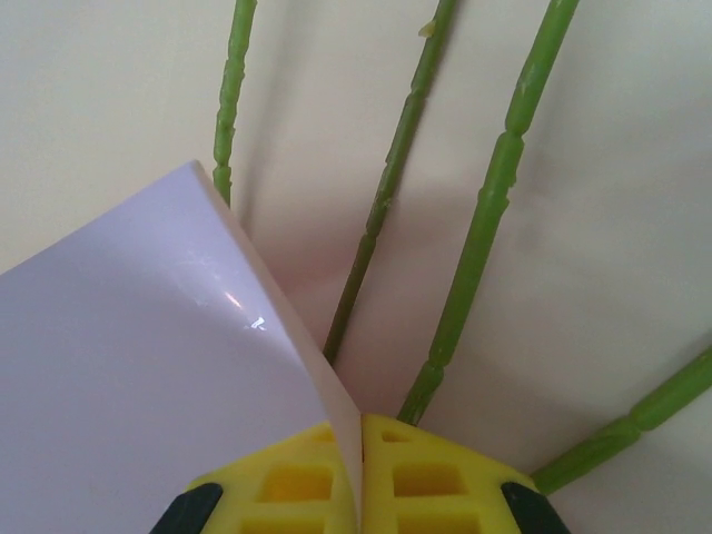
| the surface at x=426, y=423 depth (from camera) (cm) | 10.9 |
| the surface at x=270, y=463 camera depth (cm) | 7.0 |
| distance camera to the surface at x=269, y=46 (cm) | 12.2 |
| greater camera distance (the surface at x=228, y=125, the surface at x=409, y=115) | surface at x=228, y=125 |
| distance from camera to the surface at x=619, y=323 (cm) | 9.1 |
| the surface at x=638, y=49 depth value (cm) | 8.6 |
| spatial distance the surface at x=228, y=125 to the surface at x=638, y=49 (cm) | 10.3 |
